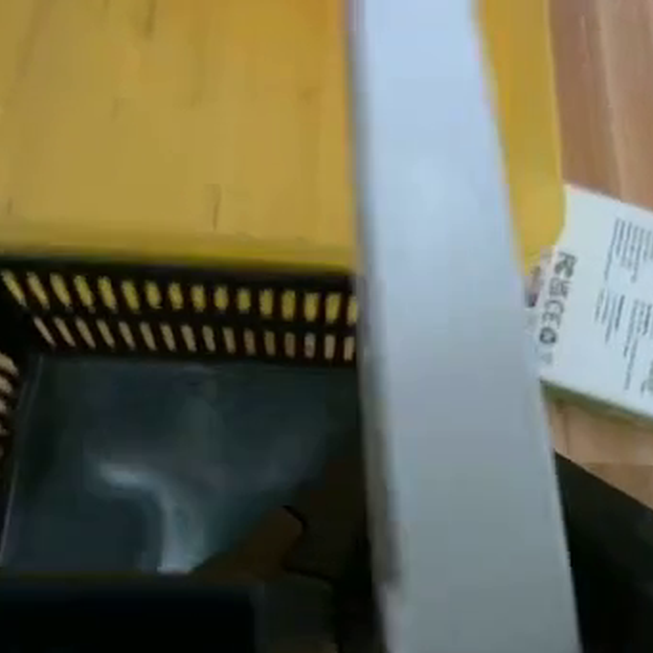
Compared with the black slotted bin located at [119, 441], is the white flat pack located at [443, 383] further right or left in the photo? right
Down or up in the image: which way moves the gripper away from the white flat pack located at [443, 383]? down
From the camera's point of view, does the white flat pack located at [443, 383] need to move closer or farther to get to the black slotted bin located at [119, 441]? farther
